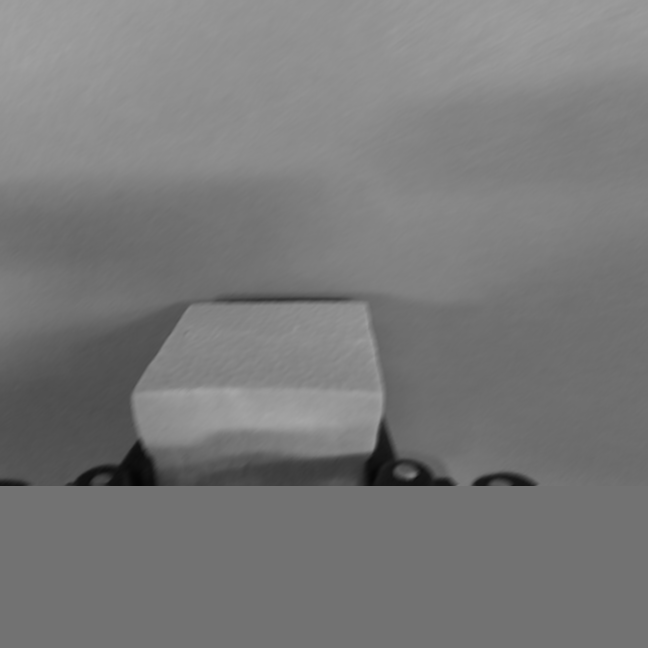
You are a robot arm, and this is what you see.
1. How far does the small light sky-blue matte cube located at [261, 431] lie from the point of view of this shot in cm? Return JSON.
{"value_cm": 12.4}
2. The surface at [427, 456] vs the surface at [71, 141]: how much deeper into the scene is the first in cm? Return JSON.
{"value_cm": 2.7}
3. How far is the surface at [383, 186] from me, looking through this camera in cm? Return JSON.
{"value_cm": 17.3}
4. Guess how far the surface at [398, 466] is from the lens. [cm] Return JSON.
{"value_cm": 11.8}
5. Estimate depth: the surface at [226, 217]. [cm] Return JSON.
{"value_cm": 17.6}
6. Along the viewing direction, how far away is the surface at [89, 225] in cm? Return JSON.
{"value_cm": 17.7}
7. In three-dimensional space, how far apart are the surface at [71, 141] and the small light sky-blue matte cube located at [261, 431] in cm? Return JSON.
{"value_cm": 11.5}
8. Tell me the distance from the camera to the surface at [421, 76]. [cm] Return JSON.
{"value_cm": 16.4}
